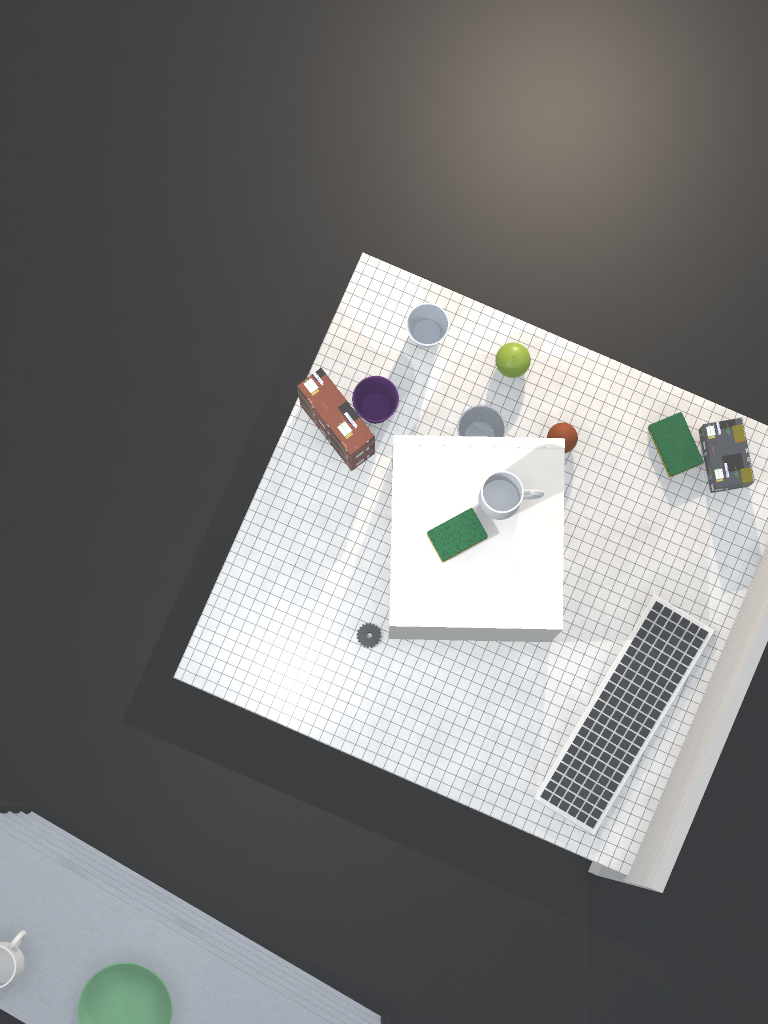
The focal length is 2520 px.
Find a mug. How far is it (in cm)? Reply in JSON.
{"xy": [504, 495], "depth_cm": 431.4}
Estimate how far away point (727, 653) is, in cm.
449.3
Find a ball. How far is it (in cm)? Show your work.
Position in the image: (564, 432)
Opposite edges: (553, 426), (575, 445)
Size in the image = √((575 - 553)² + (445 - 426)²) = 29 px
True size ≈ 5.3 cm
Depth = focal length × true size / size in the image = 2520 × 5.3 / 29 = 460.6 cm
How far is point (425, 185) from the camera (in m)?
5.53
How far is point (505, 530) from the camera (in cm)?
431.1
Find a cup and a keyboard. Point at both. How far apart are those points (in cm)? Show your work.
Cup: pixel (481, 422), depth ≈ 464.8 cm
Keyboard: pixel (624, 714), depth ≈ 457.4 cm
Gap in the image plane ≈ 59.2 cm
Depth gap = 464.8 - 457.4 = 7.4 cm
Total distance = √(gap in the image plane² + depth gap²) = √(59.2² + 7.4²) = 59.7 cm
